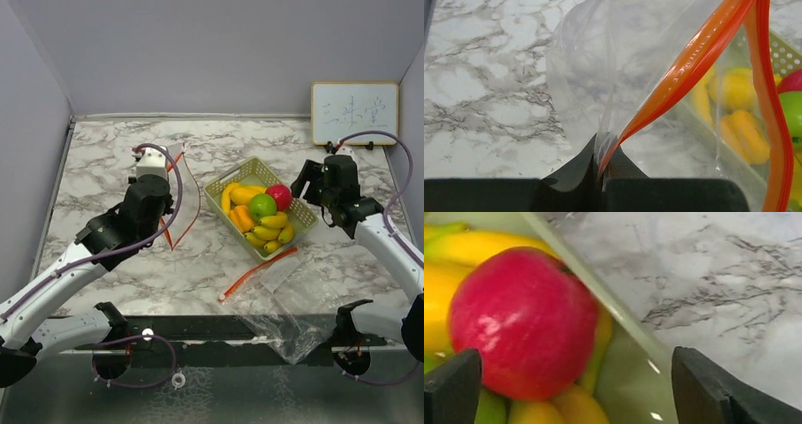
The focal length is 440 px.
### Before grasping the red ball at (x=525, y=322), does the gripper need to go left?
Yes.

